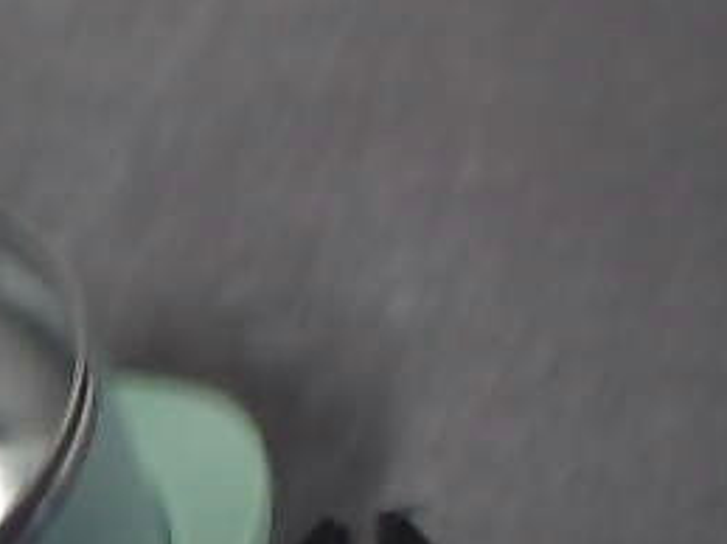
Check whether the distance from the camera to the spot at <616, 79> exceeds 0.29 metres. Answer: Yep
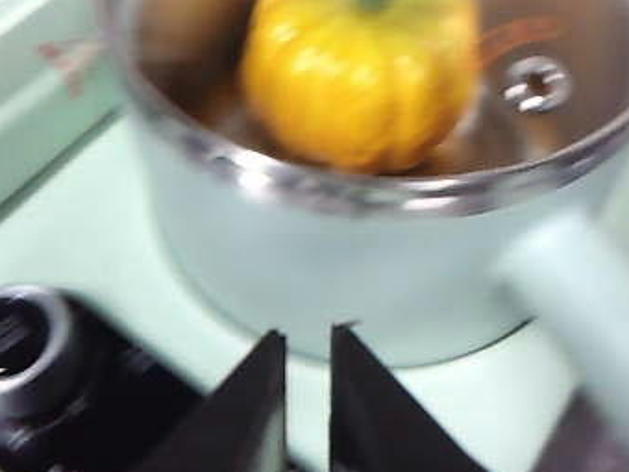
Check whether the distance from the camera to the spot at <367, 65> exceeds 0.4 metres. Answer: Nope
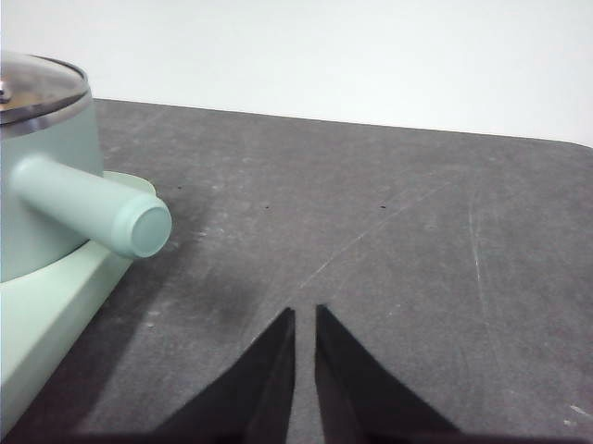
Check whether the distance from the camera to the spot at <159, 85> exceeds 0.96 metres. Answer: Nope
